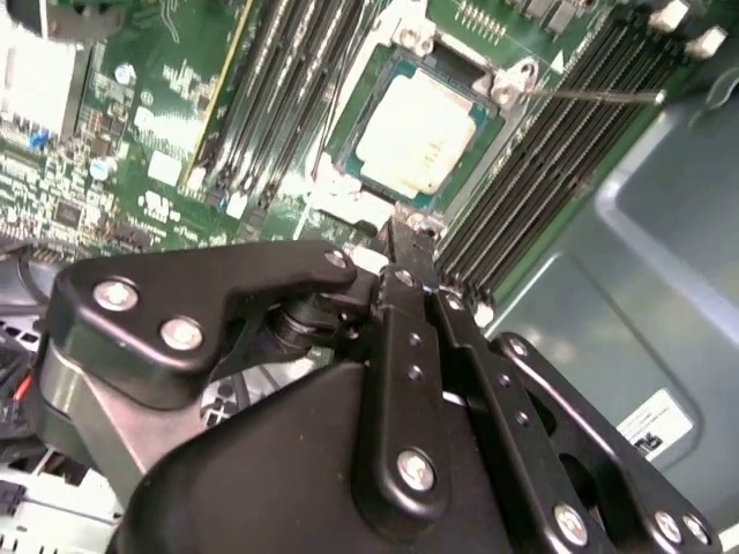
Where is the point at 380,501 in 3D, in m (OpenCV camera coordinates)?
(0.002, 0.029, 0.059)

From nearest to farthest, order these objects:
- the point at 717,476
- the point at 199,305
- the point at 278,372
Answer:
1. the point at 199,305
2. the point at 717,476
3. the point at 278,372

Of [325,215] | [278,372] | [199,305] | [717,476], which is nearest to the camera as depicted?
[199,305]

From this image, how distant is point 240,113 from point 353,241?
80mm

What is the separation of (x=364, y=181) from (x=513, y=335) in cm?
11.3

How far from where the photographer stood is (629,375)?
16.3cm

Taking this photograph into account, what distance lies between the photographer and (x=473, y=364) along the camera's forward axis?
0.098 m

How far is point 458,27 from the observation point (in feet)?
0.602

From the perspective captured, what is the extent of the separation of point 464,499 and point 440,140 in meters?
0.160

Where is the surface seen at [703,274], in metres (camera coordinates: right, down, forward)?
(0.116, 0.000, 0.156)

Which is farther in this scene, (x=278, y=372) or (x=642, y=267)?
(x=278, y=372)

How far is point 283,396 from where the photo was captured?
0.074 meters

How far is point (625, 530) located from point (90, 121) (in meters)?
0.238

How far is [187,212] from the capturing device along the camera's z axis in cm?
22.5

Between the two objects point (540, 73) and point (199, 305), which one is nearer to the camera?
point (199, 305)

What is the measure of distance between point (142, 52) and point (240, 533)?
0.198 meters

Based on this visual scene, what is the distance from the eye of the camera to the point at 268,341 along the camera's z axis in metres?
0.107

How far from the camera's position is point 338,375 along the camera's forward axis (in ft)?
0.275

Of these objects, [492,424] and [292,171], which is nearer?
[492,424]

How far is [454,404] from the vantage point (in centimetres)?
9.4

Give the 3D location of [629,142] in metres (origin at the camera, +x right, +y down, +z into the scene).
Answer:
(0.121, -0.061, 0.208)

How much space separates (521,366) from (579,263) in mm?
119

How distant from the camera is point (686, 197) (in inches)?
6.98
